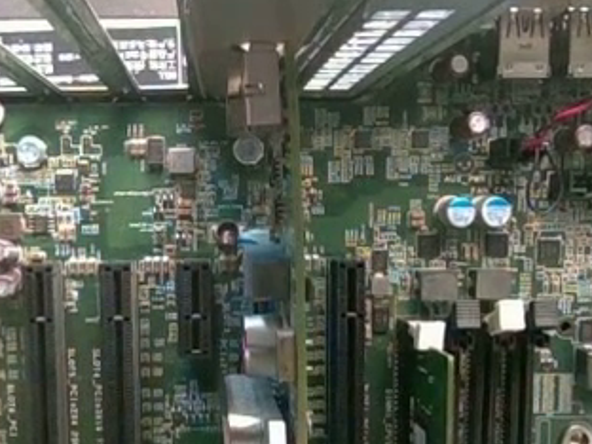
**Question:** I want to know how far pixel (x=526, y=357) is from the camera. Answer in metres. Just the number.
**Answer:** 0.210

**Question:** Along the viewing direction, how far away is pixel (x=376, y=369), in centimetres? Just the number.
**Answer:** 20.9

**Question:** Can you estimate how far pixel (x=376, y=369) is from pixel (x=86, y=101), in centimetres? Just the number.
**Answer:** 10.8

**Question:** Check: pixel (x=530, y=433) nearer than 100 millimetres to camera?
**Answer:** Nope.

